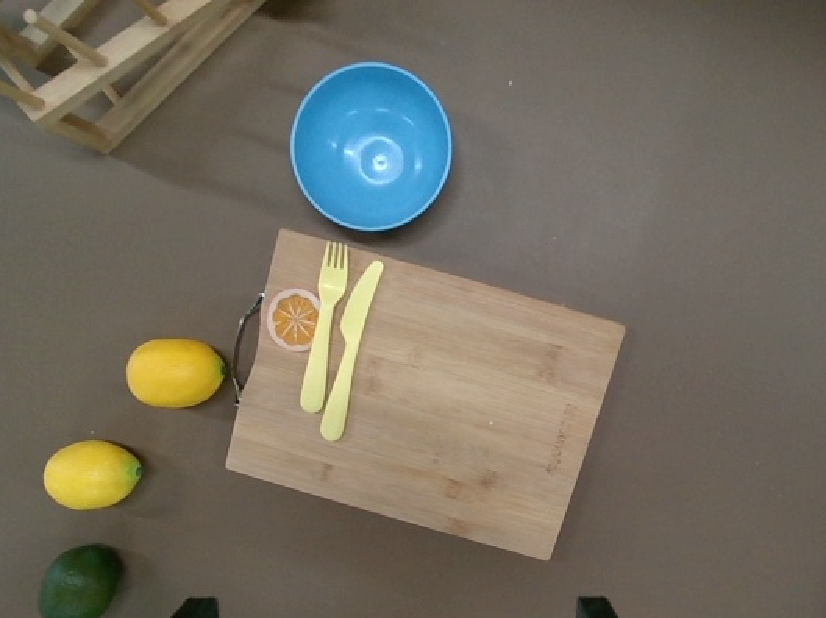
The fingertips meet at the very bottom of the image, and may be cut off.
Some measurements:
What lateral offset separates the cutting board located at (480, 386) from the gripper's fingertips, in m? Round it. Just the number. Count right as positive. +0.05
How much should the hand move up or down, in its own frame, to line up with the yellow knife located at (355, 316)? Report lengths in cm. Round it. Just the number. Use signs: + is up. +9
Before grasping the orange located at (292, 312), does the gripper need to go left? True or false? true
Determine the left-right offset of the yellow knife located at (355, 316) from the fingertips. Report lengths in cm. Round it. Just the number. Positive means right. -7
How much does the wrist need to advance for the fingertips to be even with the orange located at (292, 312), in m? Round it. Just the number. 0.41
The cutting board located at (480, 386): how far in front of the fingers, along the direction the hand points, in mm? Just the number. 404
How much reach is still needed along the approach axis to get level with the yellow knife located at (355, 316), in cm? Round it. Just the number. 40
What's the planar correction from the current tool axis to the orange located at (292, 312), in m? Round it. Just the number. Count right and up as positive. (-0.12, +0.09)
